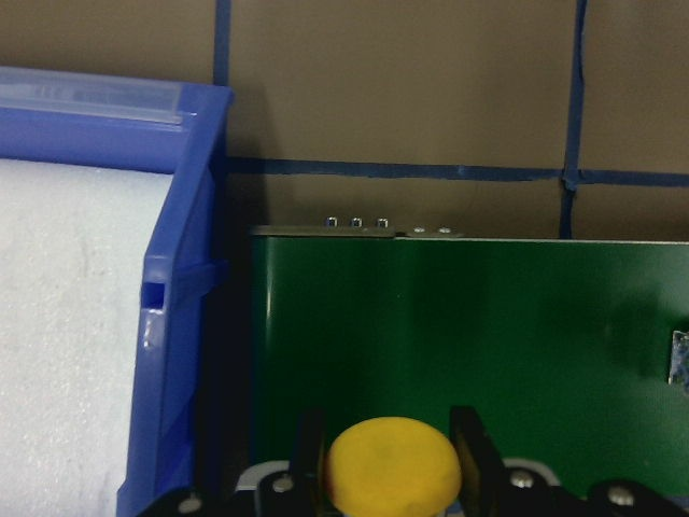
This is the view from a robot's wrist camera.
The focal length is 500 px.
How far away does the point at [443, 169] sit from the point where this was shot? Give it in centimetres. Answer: 34.9 centimetres
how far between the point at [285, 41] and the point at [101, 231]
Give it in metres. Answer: 0.172 metres
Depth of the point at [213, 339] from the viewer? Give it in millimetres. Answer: 339 millimetres
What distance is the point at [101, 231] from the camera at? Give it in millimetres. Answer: 305 millimetres
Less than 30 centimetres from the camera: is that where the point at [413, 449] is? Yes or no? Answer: yes
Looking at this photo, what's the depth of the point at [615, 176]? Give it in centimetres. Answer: 35.7 centimetres
